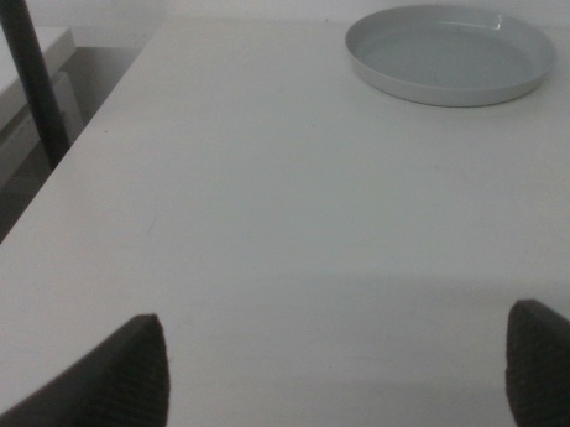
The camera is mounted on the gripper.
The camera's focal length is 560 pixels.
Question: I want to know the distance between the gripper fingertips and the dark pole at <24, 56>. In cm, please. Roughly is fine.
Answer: approx. 35 cm

